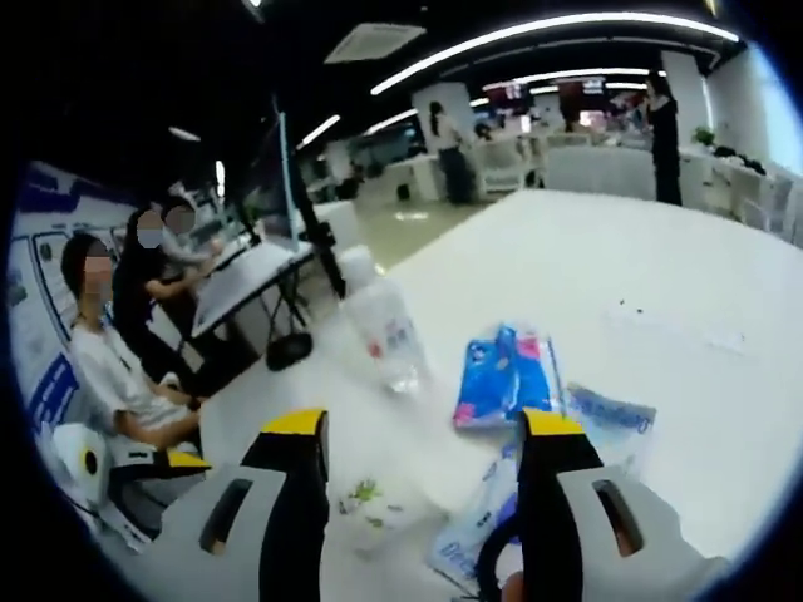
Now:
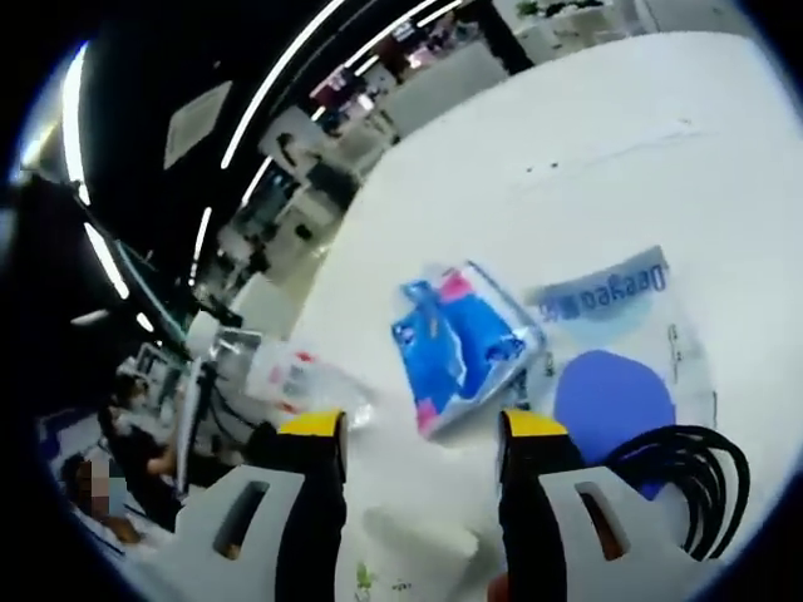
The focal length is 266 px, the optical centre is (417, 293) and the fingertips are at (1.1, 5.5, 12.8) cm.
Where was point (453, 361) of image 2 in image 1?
[509, 394]
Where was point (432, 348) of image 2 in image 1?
[494, 375]
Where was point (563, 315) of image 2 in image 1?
[582, 409]
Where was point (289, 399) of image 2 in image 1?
[385, 347]
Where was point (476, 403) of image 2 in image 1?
[510, 426]
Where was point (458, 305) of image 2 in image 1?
[526, 361]
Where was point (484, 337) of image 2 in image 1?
[532, 392]
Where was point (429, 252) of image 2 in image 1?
[516, 306]
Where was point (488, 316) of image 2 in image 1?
[541, 381]
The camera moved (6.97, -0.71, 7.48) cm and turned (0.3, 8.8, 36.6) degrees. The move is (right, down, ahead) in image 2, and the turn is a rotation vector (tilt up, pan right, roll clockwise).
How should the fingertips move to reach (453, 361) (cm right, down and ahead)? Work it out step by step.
Same point in image 1: (509, 394)
Lens distortion: too large to triangulate
Estimated depth ≈ 16.6 cm
Right of the camera ≈ 2.3 cm
Down from the camera ≈ 4.4 cm
From the fingertips = (right, down, depth) - fingertips = (2.3, 4.4, 16.6) - (1.1, 5.5, 12.8) = (1.2, -1.1, 3.8) cm
If I closed now, would that point be between the fingertips? no
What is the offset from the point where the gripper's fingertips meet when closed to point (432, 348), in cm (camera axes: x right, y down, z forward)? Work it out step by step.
Same point in image 1: (494, 375)
Lens distortion: too large to triangulate
Estimated depth ≈ 21.4 cm
Right of the camera = (x - centre x) * depth / focal length = (432 - 417) * 21.4 / 266 = 1.2 cm
Down from the camera = (y - centre y) * depth / focal length = (348 - 293) * 21.4 / 266 = 4.4 cm
From the fingertips = (right, down, depth) - fingertips = (1.2, 4.4, 21.4) - (1.1, 5.5, 12.8) = (0.1, -1.1, 8.6) cm
If I closed now, would that point be between the fingertips? no
